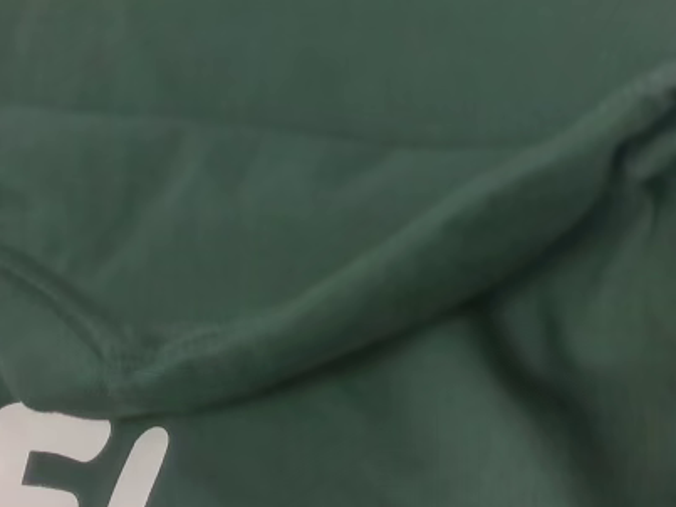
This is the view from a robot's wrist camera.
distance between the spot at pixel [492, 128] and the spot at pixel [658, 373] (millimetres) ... 73
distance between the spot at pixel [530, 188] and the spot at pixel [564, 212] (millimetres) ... 9
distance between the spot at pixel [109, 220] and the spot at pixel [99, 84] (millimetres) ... 48
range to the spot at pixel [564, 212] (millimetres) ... 234
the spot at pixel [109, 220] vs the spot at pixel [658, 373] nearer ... spot at pixel [658, 373]
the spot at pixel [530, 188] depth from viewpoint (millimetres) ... 234
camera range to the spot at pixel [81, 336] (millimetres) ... 266
